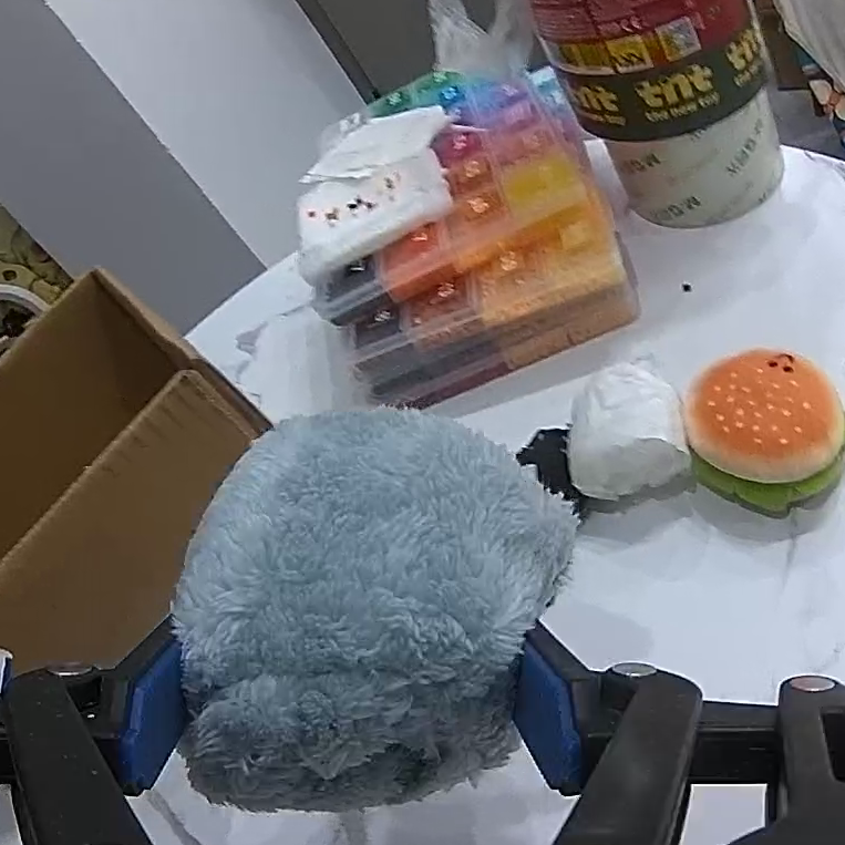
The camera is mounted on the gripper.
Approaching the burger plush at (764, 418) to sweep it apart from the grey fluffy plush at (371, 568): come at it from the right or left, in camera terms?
left
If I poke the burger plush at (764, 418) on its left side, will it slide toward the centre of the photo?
no
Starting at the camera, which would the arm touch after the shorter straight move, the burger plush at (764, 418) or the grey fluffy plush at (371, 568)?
the grey fluffy plush
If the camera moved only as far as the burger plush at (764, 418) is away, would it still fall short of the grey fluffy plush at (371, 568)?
no
